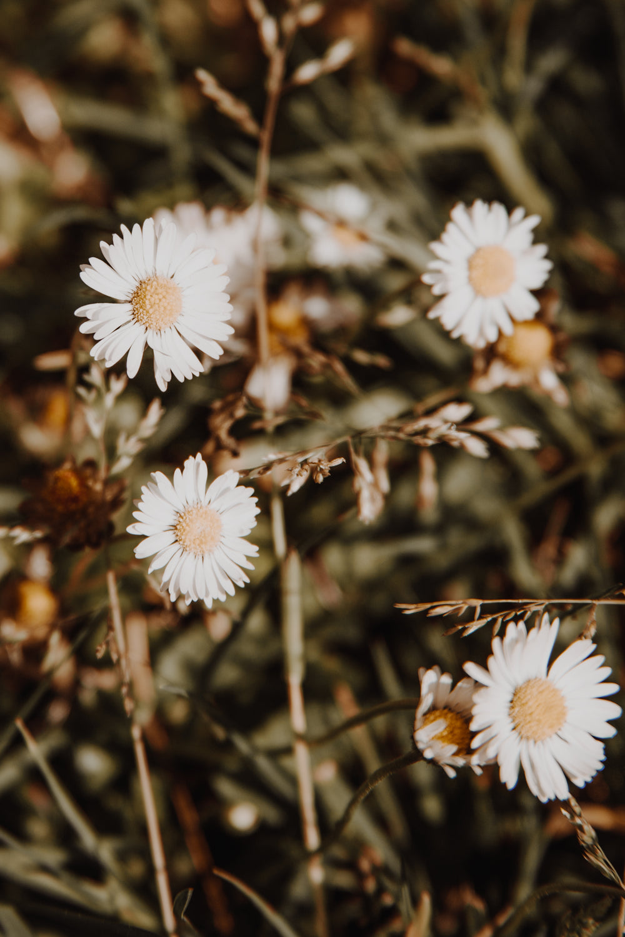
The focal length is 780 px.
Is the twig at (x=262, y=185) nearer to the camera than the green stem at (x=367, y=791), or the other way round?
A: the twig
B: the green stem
B
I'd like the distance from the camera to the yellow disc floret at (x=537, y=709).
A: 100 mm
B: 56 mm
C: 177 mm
A
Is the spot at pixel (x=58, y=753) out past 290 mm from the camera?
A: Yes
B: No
B
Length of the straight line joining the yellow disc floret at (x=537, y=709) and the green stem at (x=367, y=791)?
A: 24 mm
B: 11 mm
A
